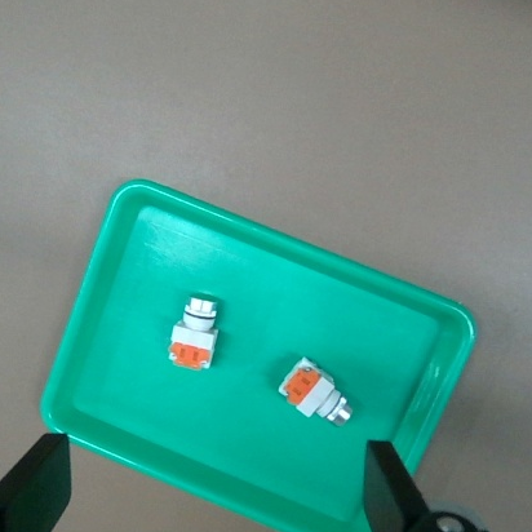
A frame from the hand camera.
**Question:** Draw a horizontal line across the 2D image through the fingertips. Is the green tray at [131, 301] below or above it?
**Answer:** In the 2D image, the green tray at [131, 301] is above the fingertips.

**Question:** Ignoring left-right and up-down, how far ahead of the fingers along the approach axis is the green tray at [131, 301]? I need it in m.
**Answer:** It's 0.307 m.

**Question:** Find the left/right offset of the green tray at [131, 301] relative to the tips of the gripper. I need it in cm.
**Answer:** About 10.1 cm left, I think.

